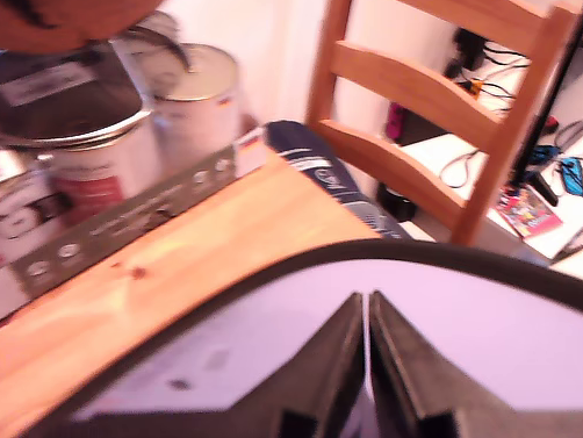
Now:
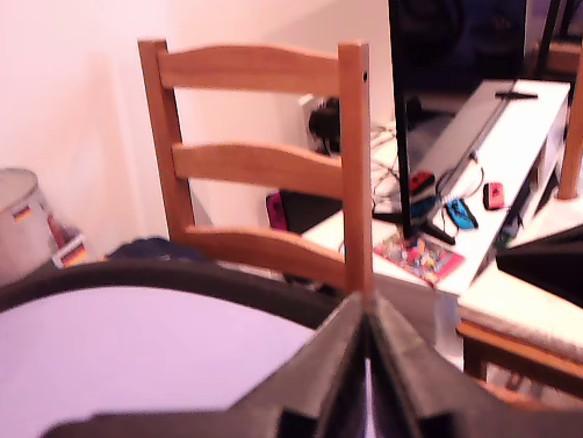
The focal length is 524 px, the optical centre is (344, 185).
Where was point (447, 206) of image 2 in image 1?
[562, 162]
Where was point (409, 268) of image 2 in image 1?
[504, 214]
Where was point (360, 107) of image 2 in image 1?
[547, 77]
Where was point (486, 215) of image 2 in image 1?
out of view
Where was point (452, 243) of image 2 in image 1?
[554, 203]
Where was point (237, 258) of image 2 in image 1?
[359, 164]
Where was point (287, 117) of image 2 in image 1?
[437, 24]
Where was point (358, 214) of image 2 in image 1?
[497, 170]
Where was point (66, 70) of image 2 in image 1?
out of view
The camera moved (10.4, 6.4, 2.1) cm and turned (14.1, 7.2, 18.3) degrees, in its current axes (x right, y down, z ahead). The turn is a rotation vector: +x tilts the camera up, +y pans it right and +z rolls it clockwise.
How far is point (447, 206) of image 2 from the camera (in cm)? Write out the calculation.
Same point in image 1: (562, 162)
Lens distortion: small
Corrected for the turn = (562, 162) rotated by (-14.1, -7.2, -18.3) degrees = (492, 233)
Disparity in x = 492 − 447 = 45 px
Pixels from centre = 492 − 344 = 148 px
Depth = (focal length × move right − pixels from centre × move ahead) ÷ disparity = (524 × 10.4 − 148 × 2.1) ÷ 45 = (5449.6 − 310.8) ÷ 45 = 5138.8 ÷ 45 = 114.2 cm
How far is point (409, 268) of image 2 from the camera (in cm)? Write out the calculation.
Same point in image 1: (504, 214)
Lens distortion: small
Corrected for the turn = (504, 214) rotated by (-14.1, -7.2, -18.3) degrees = (461, 300)
Disparity in x = 461 − 409 = 52 px
Pixels from centre = 461 − 344 = 117 px
Depth = (focal length × move right − pixels from centre × move ahead) ÷ disparity = (524 × 10.4 − 117 × 2.1) ÷ 52 = (5449.6 − 245.7) ÷ 52 = 5203.9 ÷ 52 = 100.1 cm
